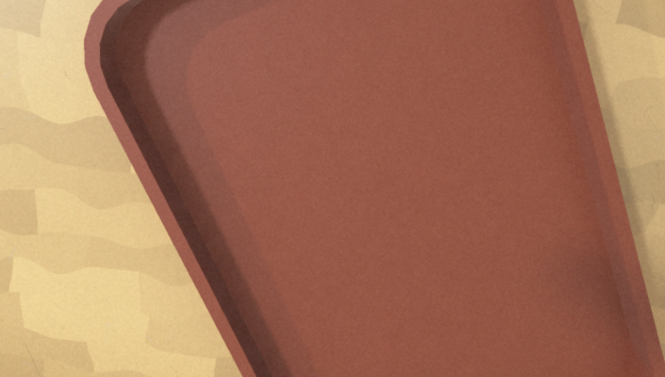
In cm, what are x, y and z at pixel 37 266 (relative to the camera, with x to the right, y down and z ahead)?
(-13.1, 3.4, 26.4)

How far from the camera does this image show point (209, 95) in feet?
0.786

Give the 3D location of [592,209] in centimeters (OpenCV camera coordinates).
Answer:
(11.3, 0.9, 25.7)

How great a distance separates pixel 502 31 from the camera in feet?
0.768

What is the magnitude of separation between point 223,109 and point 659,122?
0.182 meters

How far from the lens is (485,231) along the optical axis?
10.20 inches

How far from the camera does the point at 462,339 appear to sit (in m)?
0.275

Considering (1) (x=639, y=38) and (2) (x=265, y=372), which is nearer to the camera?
(1) (x=639, y=38)

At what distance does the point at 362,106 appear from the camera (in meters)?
0.242

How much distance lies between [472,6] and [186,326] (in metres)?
0.186

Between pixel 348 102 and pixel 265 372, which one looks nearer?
pixel 348 102

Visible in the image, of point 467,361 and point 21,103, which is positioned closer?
point 21,103

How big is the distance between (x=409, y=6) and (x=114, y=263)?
16.7cm

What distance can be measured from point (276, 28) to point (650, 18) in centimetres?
14.8

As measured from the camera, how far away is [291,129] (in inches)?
9.62

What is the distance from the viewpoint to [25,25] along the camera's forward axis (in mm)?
233

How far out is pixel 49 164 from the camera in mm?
250
